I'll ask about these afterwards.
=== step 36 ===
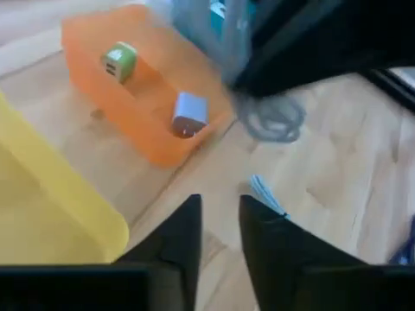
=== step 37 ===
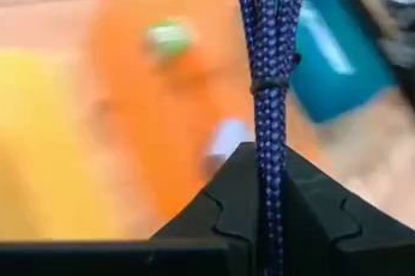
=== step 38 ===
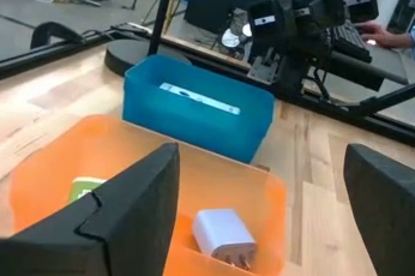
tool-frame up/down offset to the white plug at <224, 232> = down by 14.8 cm
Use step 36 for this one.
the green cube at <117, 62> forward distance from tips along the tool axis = 26.1 cm
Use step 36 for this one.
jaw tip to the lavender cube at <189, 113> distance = 23.8 cm
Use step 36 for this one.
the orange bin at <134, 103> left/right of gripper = left
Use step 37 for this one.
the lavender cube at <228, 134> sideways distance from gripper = left by 1.1 cm
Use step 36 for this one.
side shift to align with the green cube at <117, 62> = left by 10.6 cm
